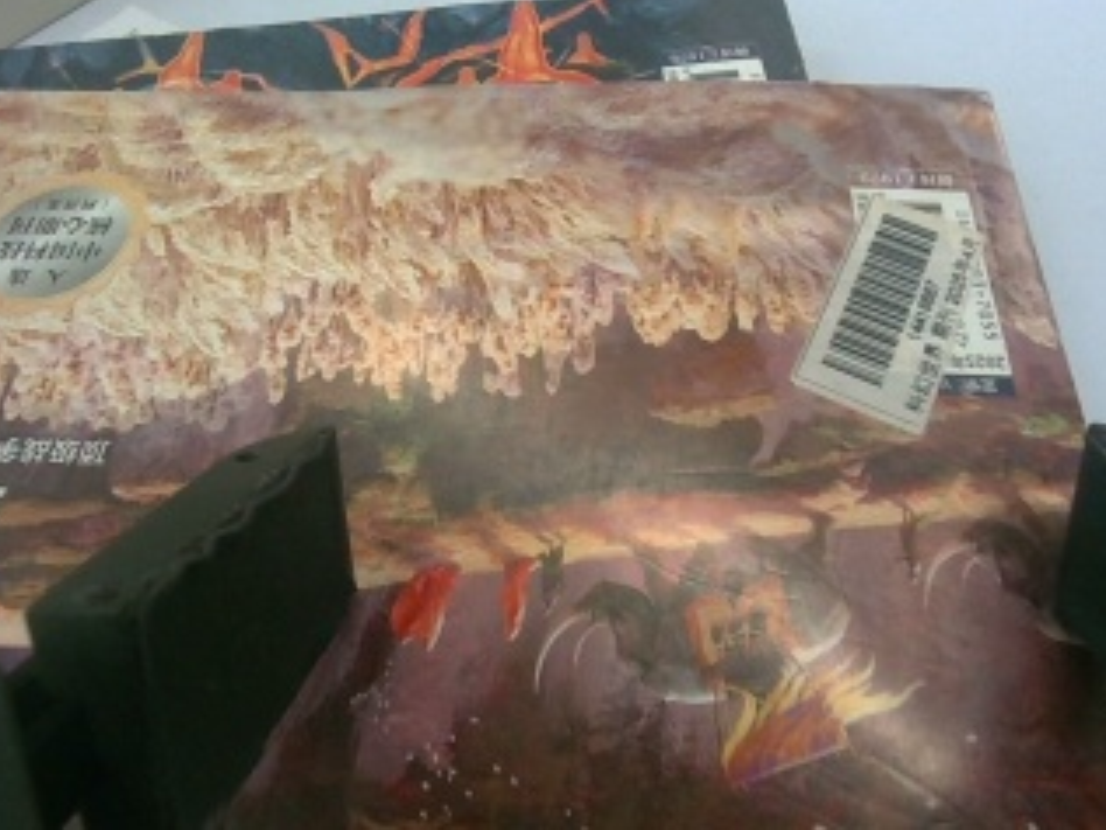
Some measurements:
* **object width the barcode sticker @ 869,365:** 0.02 m
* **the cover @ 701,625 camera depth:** 0.10 m
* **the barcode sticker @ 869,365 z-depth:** 0.11 m
